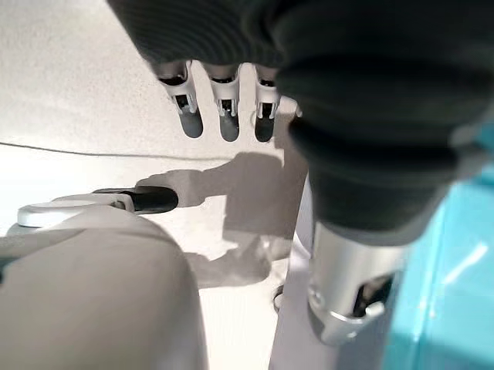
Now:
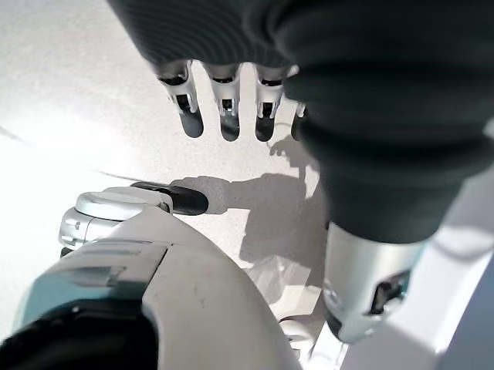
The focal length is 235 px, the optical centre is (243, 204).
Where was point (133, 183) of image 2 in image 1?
[94, 191]
